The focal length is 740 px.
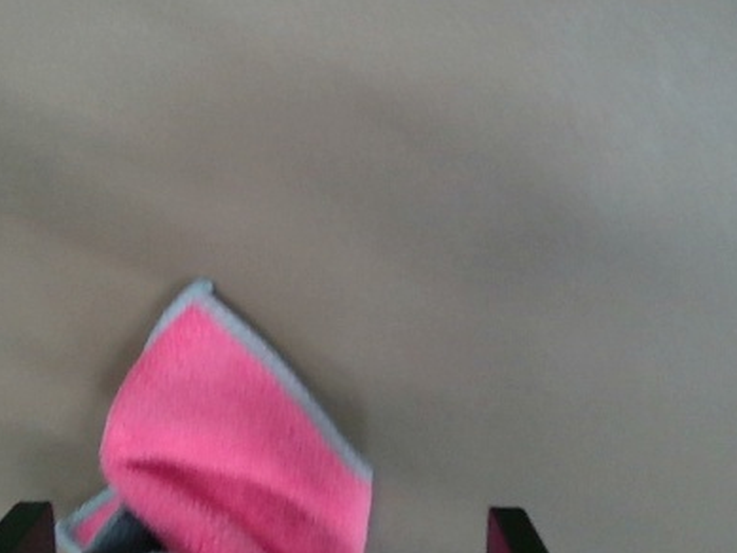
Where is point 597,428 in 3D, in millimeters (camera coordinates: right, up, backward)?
(90, -60, -294)

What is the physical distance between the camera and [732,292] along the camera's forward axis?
0.907 feet

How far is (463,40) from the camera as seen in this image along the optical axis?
0.749ft

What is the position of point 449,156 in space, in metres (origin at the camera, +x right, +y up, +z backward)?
(0.027, 0.040, -0.243)

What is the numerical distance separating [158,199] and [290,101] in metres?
0.054

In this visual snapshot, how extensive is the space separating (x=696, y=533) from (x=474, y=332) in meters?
0.145

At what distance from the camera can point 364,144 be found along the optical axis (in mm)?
238

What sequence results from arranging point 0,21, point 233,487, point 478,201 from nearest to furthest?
point 0,21, point 478,201, point 233,487

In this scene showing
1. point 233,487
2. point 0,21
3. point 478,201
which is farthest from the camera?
point 233,487

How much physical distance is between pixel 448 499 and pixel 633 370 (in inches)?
3.49

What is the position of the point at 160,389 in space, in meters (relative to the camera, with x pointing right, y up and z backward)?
(-0.072, -0.039, -0.250)

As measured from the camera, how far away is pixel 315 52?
22.4cm

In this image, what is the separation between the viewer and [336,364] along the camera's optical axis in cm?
26.9

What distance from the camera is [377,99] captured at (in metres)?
0.232

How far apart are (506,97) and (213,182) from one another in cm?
9.9

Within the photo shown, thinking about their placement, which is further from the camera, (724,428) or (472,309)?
(724,428)

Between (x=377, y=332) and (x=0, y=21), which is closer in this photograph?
(x=0, y=21)

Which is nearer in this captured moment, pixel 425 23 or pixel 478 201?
pixel 425 23

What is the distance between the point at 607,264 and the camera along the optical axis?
26.5 centimetres

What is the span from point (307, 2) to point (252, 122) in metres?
0.040

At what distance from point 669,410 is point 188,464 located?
0.615 feet

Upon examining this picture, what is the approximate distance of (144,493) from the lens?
0.823 ft

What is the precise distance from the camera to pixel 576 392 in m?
0.286
